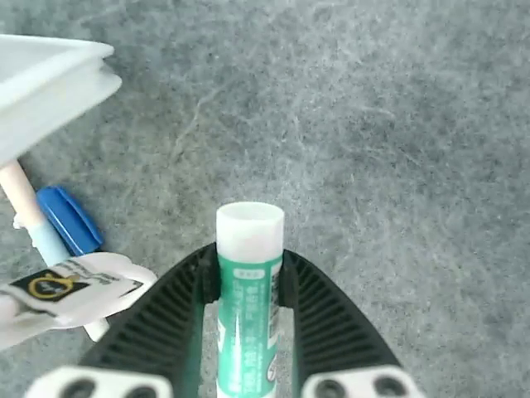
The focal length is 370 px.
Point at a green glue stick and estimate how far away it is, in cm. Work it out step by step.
Pixel: (249, 225)
Edge pixels: (219, 300), (277, 300)
Apparent size = 277 - 219 = 58 px
Physical size ≈ 1.9 cm
Depth = focal length * physical size / apparent size = 370 * 1.9 / 58 = 12.1 cm
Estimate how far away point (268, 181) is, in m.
0.200
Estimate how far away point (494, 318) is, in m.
0.210
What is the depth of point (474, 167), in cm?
19.8
